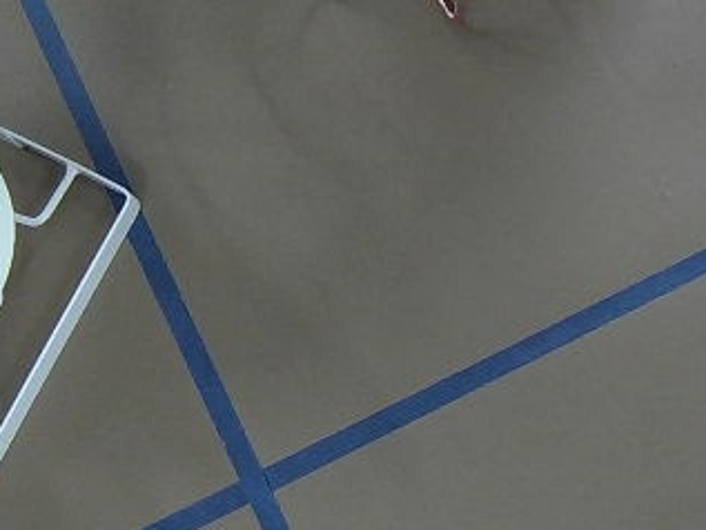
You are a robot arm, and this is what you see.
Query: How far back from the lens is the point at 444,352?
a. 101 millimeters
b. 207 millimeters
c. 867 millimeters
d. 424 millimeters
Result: d. 424 millimeters
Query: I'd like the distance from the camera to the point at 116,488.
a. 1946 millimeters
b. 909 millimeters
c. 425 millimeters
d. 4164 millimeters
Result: c. 425 millimeters
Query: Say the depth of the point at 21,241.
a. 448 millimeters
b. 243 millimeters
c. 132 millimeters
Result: a. 448 millimeters
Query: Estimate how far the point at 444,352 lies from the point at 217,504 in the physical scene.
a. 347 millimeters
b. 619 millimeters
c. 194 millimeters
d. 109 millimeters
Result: d. 109 millimeters
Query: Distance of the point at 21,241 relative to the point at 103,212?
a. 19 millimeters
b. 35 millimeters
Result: b. 35 millimeters
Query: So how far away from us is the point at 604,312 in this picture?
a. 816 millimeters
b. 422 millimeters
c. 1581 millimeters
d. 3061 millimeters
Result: b. 422 millimeters
